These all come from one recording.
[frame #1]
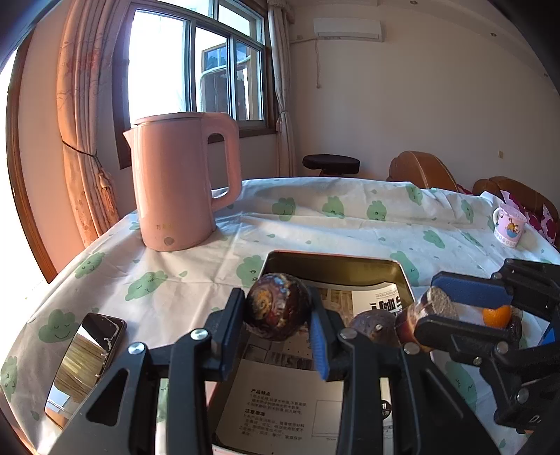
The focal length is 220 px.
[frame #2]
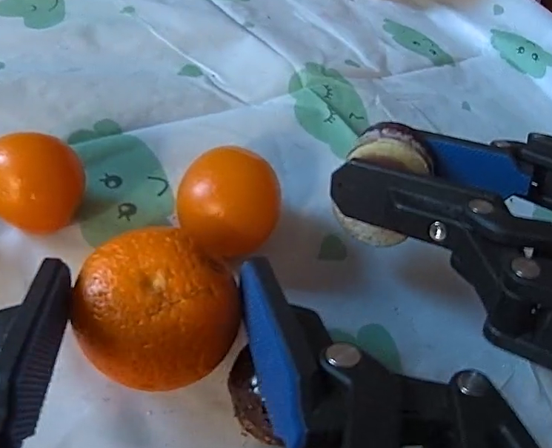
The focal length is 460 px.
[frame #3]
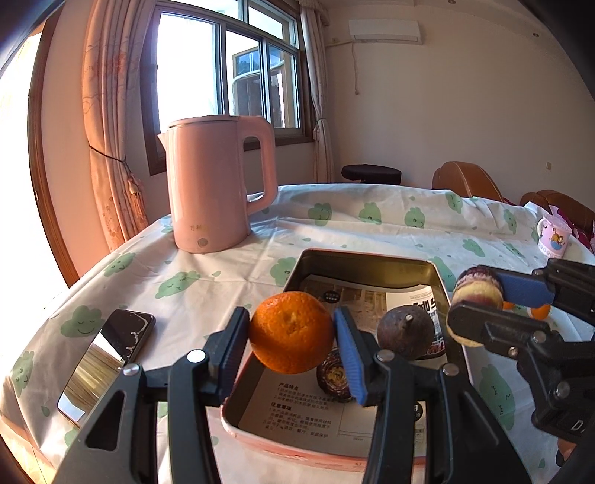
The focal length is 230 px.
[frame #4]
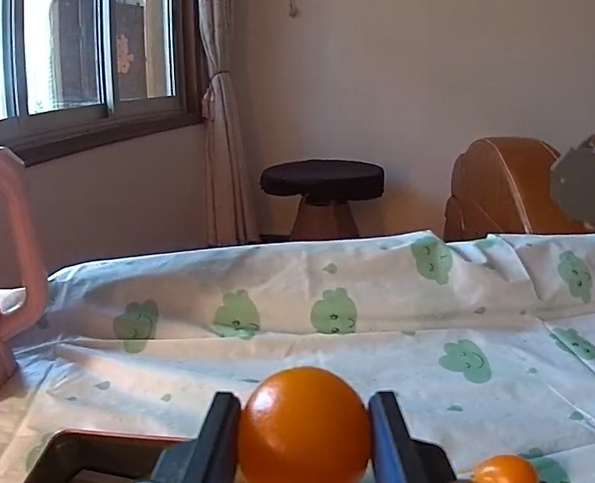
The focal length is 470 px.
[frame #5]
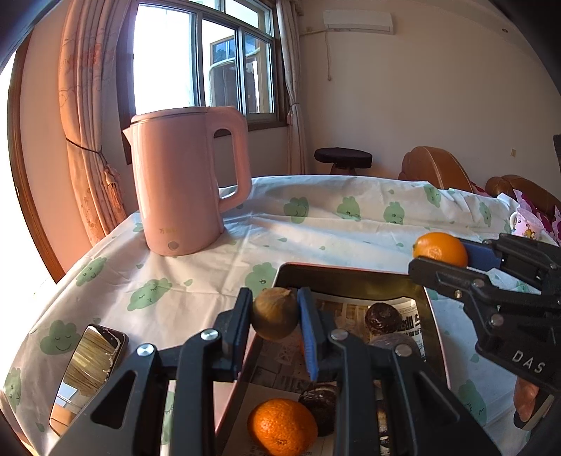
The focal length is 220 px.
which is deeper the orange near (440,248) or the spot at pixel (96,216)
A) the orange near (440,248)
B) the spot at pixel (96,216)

B) the spot at pixel (96,216)

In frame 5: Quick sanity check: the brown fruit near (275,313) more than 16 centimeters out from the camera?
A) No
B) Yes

A) No

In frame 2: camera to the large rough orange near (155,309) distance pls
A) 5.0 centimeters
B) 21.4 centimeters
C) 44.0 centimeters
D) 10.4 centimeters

D) 10.4 centimeters

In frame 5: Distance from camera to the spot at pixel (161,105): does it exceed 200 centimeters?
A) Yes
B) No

B) No

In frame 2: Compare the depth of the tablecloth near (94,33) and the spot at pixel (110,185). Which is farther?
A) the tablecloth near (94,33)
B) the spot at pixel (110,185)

A) the tablecloth near (94,33)

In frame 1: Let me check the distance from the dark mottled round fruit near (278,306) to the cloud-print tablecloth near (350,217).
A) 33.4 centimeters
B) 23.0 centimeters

A) 33.4 centimeters

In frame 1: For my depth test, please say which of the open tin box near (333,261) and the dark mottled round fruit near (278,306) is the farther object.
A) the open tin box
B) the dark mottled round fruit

A) the open tin box

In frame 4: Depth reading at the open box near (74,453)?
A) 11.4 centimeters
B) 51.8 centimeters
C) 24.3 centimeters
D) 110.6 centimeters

C) 24.3 centimeters

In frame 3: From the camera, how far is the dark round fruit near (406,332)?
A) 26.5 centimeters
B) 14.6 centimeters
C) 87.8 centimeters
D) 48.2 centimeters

B) 14.6 centimeters

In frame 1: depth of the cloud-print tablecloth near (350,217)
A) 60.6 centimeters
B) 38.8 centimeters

B) 38.8 centimeters

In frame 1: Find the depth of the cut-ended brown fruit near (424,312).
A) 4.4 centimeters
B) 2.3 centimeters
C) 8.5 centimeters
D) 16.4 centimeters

C) 8.5 centimeters

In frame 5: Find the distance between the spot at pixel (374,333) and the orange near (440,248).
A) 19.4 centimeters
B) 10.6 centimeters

B) 10.6 centimeters

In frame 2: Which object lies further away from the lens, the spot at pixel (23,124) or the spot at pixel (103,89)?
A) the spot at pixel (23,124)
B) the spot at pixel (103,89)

B) the spot at pixel (103,89)

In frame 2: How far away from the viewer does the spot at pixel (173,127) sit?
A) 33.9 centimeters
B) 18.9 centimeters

B) 18.9 centimeters

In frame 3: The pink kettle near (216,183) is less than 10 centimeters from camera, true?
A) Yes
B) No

B) No

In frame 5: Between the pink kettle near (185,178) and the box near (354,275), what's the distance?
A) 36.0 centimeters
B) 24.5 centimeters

B) 24.5 centimeters

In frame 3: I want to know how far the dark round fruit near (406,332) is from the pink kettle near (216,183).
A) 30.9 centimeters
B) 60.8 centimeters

A) 30.9 centimeters

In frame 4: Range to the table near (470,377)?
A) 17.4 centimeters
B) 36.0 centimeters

B) 36.0 centimeters

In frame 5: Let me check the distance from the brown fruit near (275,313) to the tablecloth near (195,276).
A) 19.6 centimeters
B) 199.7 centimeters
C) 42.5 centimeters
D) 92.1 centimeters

A) 19.6 centimeters

